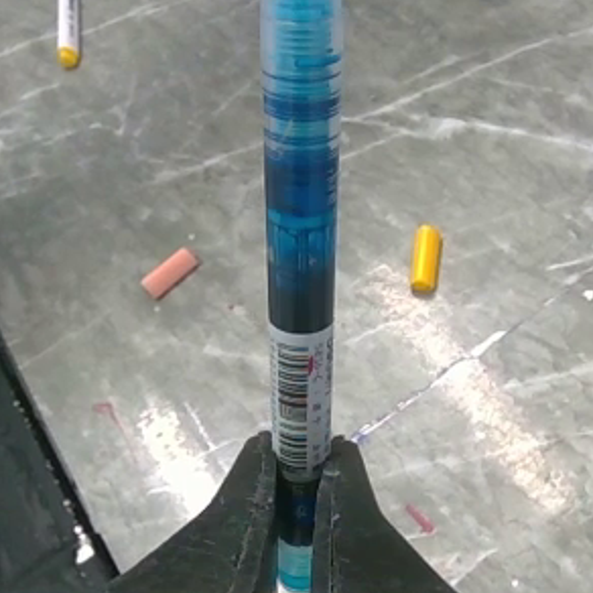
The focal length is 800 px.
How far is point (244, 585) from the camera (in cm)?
8.1
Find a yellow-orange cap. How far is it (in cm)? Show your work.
Position in the image: (423, 258)
Edges: (422, 296), (429, 225)
Size in the image = sqrt((429 - 422)**2 + (296 - 225)**2) = 71 px
True size ~ 3.5 cm
Distance = focal length * true size / size in the image = 800 * 3.5 / 71 = 39.4 cm
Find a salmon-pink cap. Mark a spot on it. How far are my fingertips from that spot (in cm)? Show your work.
Where the fingertips would meet: at (303, 458), depth ~ 14.9 cm
Salmon-pink cap: at (169, 273), depth ~ 42.1 cm
Ahead = object depth - fingertip depth = 42.1 - 14.9 = 27.2 cm
Right of the fingertips ~ -8.0 cm
Down from the fingertips ~ -6.4 cm
Distance = sqrt(ahead**2 + right**2 + down**2) = sqrt(27.2**2 + (-8.0)**2 + (-6.4)**2) = 29.1 cm
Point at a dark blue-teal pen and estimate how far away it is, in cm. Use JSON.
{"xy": [295, 179], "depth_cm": 10.2}
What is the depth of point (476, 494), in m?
0.35
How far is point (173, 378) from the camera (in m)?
0.41
